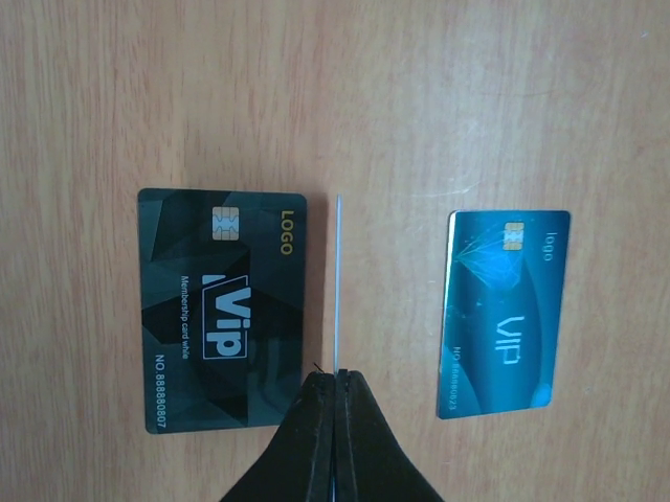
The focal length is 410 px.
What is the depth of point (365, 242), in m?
0.147
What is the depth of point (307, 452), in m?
0.060
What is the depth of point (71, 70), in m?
0.118
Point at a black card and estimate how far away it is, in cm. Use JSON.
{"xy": [222, 253], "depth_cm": 13.6}
